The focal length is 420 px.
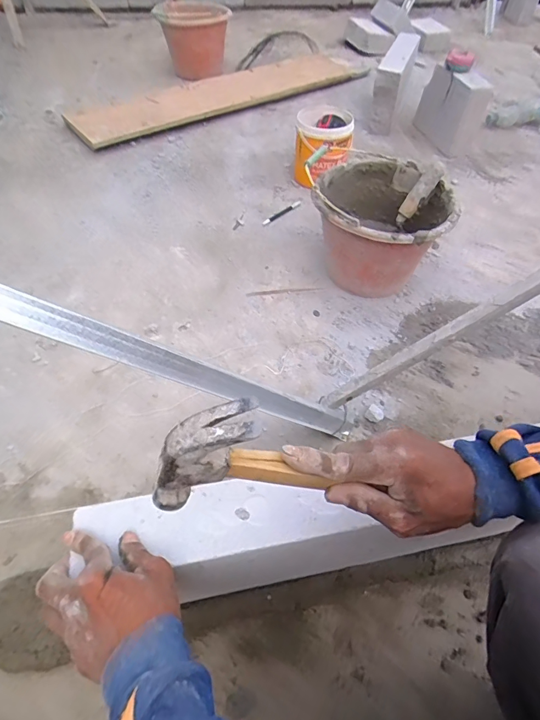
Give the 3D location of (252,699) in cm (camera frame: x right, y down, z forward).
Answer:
(-2.1, 40.9, 50.3)

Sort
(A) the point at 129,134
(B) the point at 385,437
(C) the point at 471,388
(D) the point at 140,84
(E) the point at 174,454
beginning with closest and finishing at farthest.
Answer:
(E) the point at 174,454 < (B) the point at 385,437 < (C) the point at 471,388 < (A) the point at 129,134 < (D) the point at 140,84

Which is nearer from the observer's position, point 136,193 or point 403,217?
point 403,217

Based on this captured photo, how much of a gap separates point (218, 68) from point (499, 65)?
4.478ft

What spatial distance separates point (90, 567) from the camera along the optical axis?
344 mm

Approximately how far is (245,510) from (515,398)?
0.61 m

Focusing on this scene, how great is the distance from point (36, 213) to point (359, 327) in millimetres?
902

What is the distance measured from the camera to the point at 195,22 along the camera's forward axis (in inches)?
62.18

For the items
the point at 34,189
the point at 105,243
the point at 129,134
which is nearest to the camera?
the point at 105,243

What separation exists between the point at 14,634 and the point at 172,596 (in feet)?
1.13

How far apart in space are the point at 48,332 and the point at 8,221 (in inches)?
37.71

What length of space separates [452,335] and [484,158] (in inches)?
45.89

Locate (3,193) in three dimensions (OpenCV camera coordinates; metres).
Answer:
(-0.745, -0.466, 1.171)

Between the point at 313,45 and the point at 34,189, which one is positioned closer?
the point at 34,189

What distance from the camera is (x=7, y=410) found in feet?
2.43

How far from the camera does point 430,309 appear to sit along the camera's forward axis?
3.067 ft

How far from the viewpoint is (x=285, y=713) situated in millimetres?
496

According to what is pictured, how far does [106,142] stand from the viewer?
1.31 metres

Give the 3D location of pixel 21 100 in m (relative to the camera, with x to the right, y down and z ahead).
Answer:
(-0.948, -0.990, 1.595)

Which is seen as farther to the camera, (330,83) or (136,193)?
(330,83)

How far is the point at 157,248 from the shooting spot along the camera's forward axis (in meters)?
1.04

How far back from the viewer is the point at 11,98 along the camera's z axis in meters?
1.58

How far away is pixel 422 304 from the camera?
0.94m
